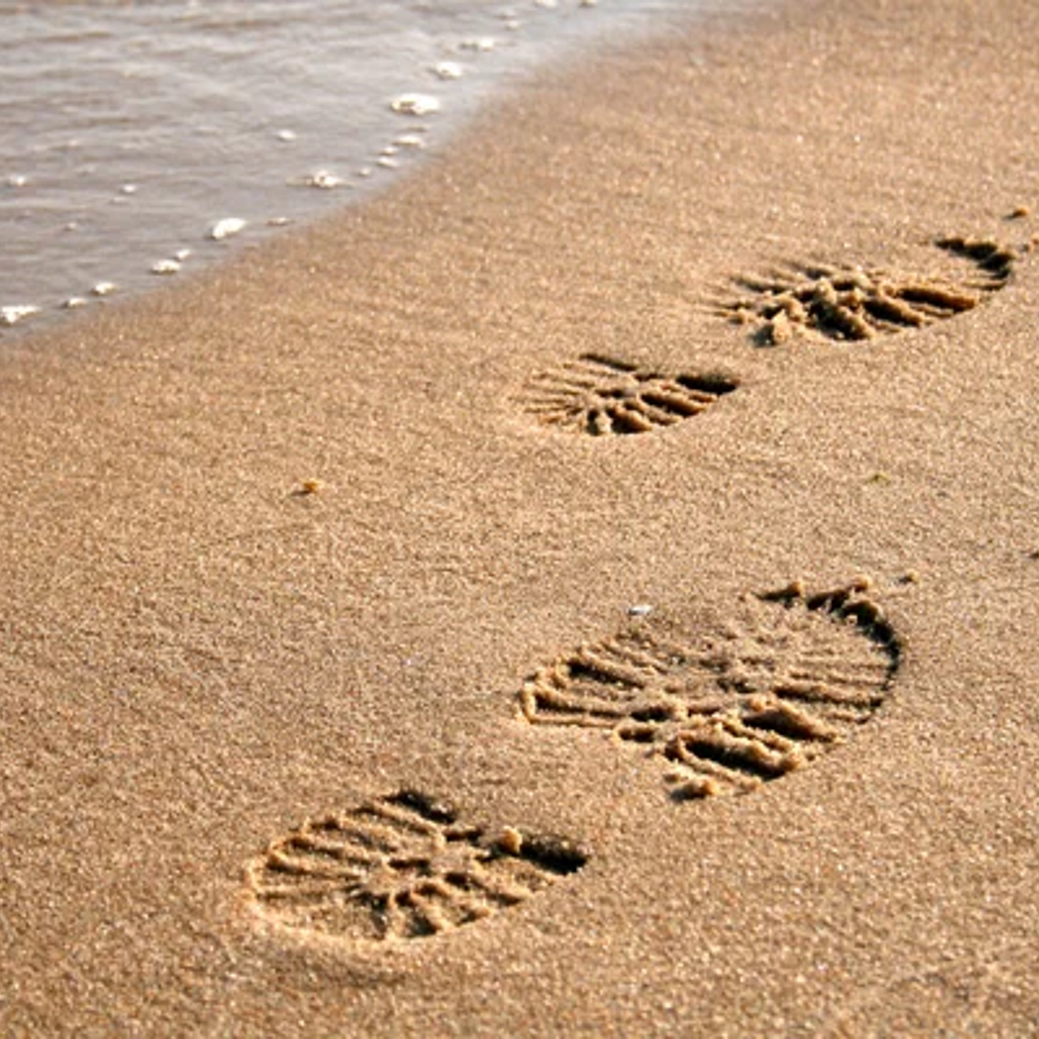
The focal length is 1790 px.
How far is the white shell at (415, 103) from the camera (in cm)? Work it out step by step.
Edges: (389, 104), (441, 104)
Physical span ≈ 13.9 cm
Span in the image = 441 - 389 = 52 px
Distance = focal length · physical span / span in the image = 1790 · 13.9 / 52 = 478.5 cm
